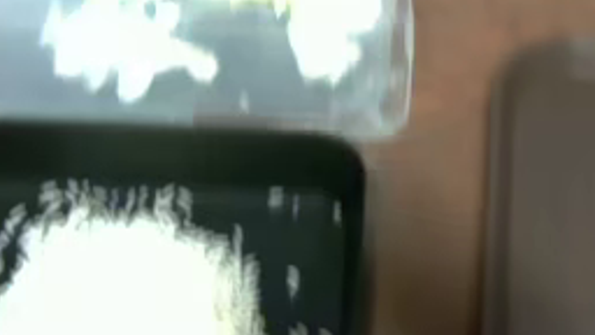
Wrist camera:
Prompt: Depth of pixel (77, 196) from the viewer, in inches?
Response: It's 15.2 inches away.

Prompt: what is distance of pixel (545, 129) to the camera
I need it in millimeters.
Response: It's 386 millimeters away.

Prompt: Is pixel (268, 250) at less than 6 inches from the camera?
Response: No

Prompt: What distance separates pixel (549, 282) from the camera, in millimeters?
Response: Roughly 336 millimeters from the viewpoint.

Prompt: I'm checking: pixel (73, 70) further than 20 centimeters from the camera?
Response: Yes

